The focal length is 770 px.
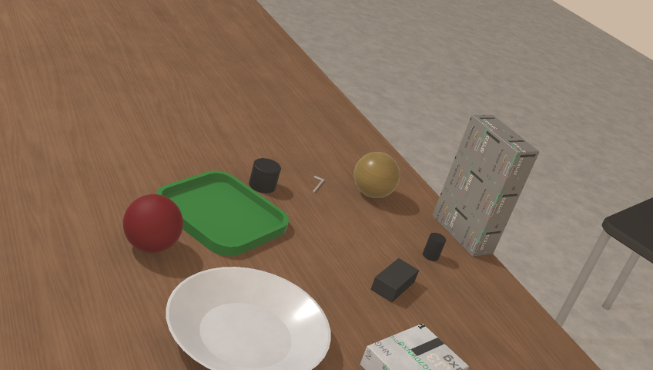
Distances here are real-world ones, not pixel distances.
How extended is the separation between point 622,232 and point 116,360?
1777mm

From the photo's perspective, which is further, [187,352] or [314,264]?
[314,264]

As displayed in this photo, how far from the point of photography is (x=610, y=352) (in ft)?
8.09

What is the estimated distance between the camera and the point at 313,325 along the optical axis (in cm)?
82.0

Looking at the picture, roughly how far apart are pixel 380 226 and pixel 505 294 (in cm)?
19.0

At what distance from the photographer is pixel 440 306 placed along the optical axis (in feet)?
3.07

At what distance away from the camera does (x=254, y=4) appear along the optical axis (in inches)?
67.85

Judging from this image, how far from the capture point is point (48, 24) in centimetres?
134.3

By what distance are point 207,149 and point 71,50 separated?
34.4 centimetres

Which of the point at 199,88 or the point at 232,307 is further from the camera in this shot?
the point at 199,88

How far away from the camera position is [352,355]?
0.82 metres

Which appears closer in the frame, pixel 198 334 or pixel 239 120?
pixel 198 334

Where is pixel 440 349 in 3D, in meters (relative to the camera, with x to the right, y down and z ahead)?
(0.121, 0.176, 0.823)

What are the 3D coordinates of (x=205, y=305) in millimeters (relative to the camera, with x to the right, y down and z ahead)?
(-129, 128, 817)

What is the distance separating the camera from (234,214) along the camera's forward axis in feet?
3.23

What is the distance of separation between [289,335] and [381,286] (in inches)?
5.95

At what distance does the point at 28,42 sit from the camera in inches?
49.64
